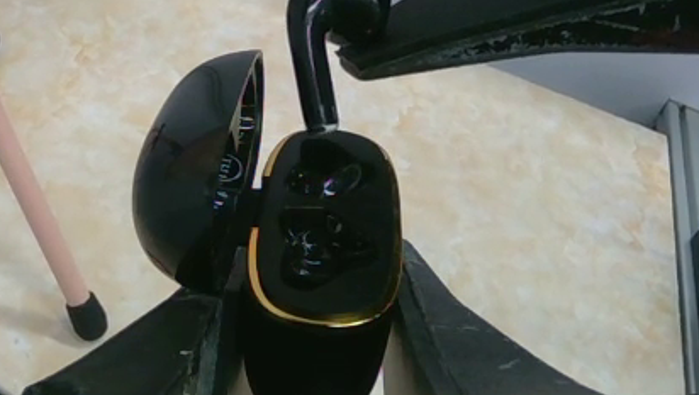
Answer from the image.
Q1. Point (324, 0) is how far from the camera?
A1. 12.6 cm

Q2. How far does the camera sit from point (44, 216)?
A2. 38.8 cm

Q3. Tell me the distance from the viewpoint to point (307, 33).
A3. 12.7 cm

